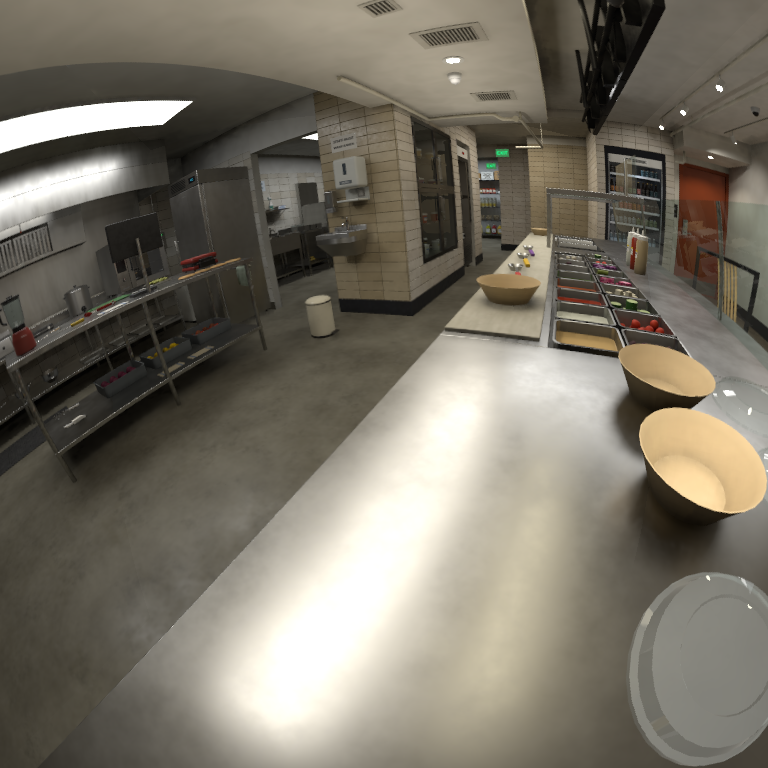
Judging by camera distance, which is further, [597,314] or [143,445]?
[143,445]

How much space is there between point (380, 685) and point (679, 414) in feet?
1.554

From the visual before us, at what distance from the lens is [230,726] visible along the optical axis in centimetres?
15.5

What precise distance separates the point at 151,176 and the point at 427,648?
15.383ft

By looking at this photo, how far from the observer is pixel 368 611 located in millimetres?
257

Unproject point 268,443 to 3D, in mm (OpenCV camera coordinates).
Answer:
(-668, 344, 1904)

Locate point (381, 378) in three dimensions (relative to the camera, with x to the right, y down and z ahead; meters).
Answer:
(-0.018, -0.039, 2.460)

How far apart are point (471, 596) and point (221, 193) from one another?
440.0 centimetres

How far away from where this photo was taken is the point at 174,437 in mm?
2021

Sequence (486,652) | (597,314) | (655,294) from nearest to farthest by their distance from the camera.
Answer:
(486,652)
(597,314)
(655,294)

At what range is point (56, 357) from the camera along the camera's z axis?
9.842 ft

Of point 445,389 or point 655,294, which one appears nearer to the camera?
point 445,389

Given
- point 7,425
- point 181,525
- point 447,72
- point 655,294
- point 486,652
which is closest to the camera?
point 486,652

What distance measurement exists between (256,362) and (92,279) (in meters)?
2.974

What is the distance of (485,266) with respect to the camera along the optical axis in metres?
5.805

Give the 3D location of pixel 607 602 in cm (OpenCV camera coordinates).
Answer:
(20.0, 19.6, 22.1)

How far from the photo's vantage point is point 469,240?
5501mm

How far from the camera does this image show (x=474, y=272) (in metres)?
5.380

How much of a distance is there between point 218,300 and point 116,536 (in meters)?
3.103

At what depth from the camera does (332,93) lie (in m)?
2.108

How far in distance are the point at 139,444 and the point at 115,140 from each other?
10.752 feet

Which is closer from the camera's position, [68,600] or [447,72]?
[68,600]

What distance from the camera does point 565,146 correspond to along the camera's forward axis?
16.005 feet
